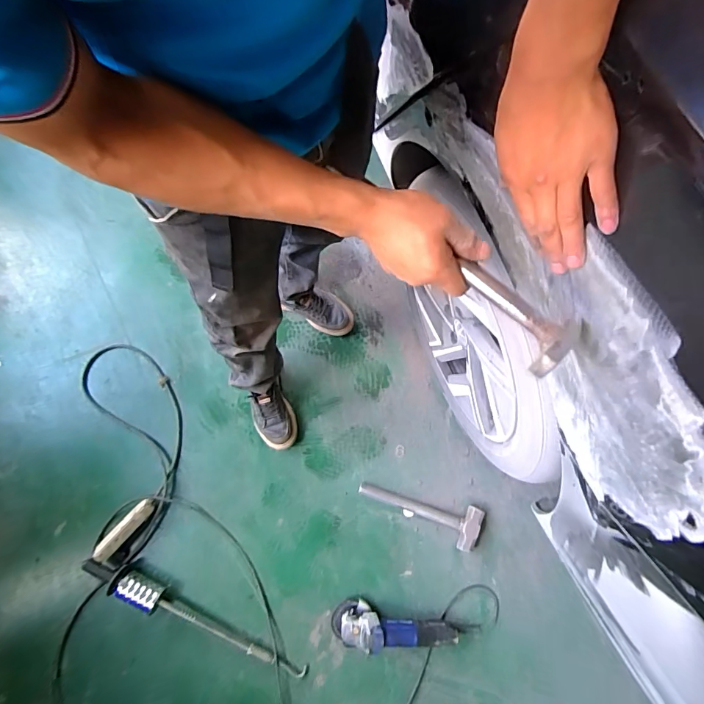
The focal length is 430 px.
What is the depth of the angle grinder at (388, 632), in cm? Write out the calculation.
Opposite edges: (335, 609), (457, 642)
Actual size ≈ 29.6 cm
Size in the image = √((457 - 335)² + (642 - 609)²) = 126 px
Distance from the camera = focal length · actual size / size in the image = 430 · 29.6 / 126 = 101.0 cm
